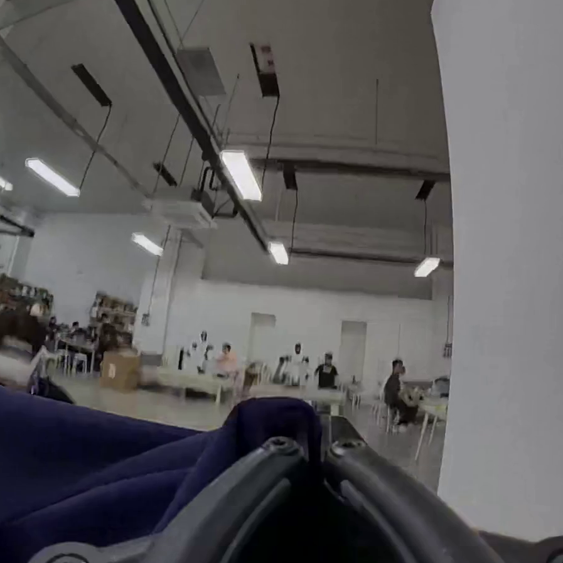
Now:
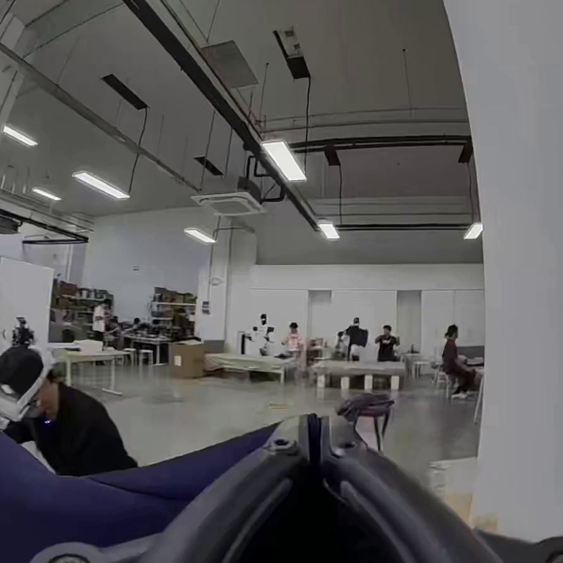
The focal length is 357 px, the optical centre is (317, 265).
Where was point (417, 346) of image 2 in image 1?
[358, 377]
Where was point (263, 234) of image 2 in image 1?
[211, 250]
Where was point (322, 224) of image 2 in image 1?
[272, 245]
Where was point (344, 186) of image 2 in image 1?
[299, 211]
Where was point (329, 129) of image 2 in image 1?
[291, 150]
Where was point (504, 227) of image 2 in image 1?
[485, 250]
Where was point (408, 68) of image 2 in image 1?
[379, 97]
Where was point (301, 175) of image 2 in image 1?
[257, 194]
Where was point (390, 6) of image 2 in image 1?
[370, 32]
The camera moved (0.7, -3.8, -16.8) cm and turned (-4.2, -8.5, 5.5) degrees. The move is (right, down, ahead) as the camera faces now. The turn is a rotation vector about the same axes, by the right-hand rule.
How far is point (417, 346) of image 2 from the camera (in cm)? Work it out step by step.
Match in image 1: (358, 377)
Lens distortion: small
With the camera's turn undone = (358, 377) rotated by (4.2, 8.5, -5.5) degrees = (421, 345)
Shift in x = 421 − 417 = 4 px, too small to triangulate
Depth ≈ 855.1 cm
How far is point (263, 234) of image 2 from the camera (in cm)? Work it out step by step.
Match in image 1: (211, 250)
Lens distortion: small
With the camera's turn undone = (211, 250) rotated by (4.2, 8.5, -5.5) degrees = (264, 232)
Shift in y = 232 − 234 = -2 px, too small to triangulate
Depth ≈ 948.9 cm
